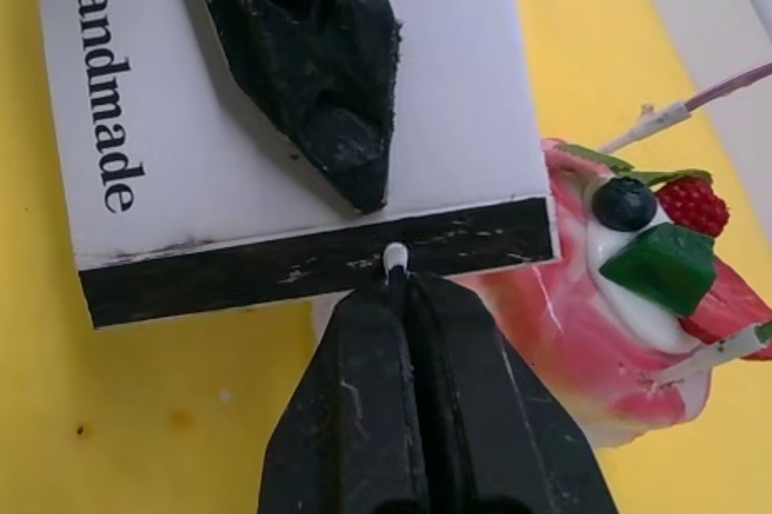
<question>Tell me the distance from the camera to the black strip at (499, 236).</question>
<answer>That's 10.9 cm.</answer>
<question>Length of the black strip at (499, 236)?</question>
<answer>It comes to about 7.9 cm.</answer>
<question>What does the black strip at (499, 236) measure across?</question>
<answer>Close to 1.0 cm.</answer>
